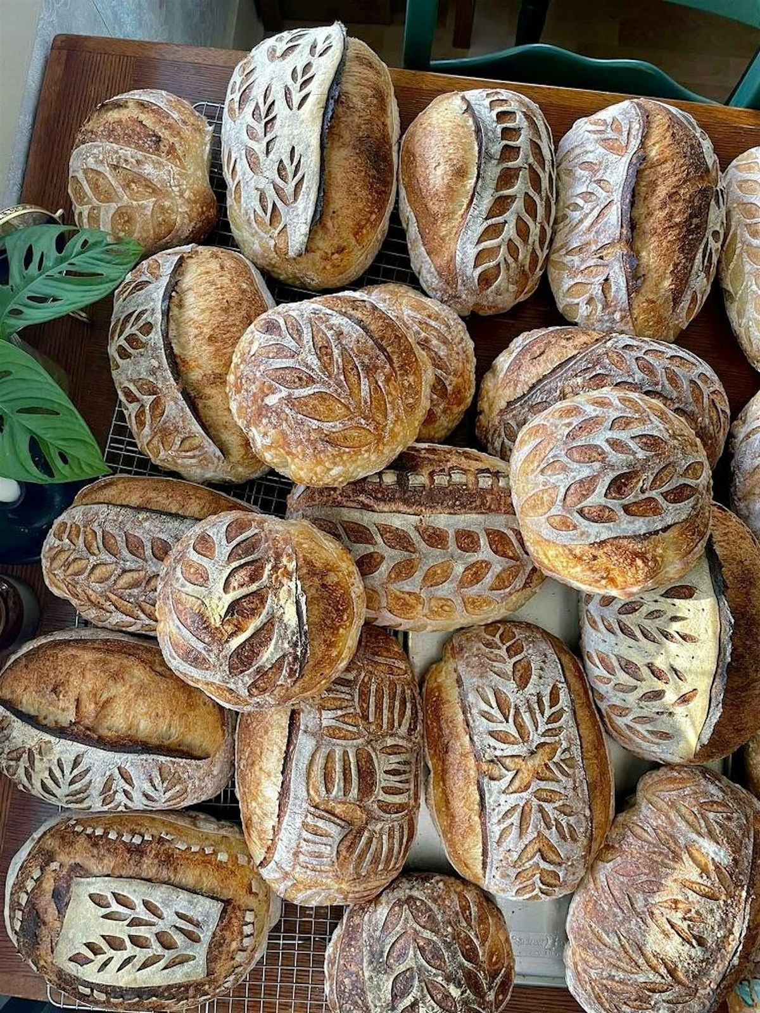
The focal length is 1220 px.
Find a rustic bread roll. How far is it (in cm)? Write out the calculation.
Location: (335, 780)
Edge pixels: (295, 901), (384, 630)
Apparent span = √((384 - 295)² + (901 - 630)²) = 285 px
Actual span ≈ 24.0 cm
Depth = focal length × actual span / apparent span = 1220 × 24.0 / 285 = 102.7 cm
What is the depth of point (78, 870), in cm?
104.4
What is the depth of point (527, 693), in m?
1.044
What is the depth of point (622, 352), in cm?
106.0
